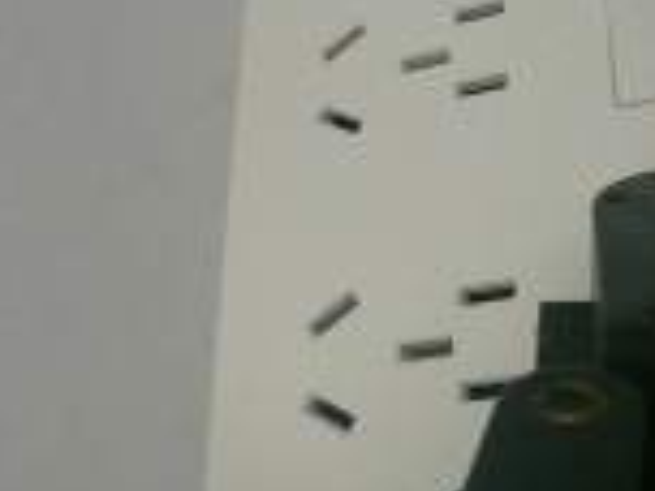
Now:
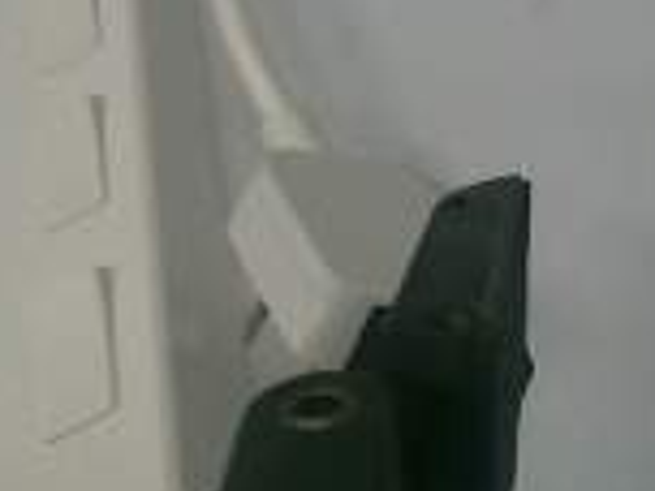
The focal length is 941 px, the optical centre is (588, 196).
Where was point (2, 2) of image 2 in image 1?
out of view
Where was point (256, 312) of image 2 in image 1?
out of view
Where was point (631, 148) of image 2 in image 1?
out of view
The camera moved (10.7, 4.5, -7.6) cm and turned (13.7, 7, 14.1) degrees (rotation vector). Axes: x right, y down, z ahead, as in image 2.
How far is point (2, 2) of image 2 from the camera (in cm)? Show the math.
Match in image 1: out of view, so can't triangulate
Depth ≈ 22.3 cm
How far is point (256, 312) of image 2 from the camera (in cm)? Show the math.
Match in image 1: out of view, so can't triangulate
Depth ≈ 18.2 cm
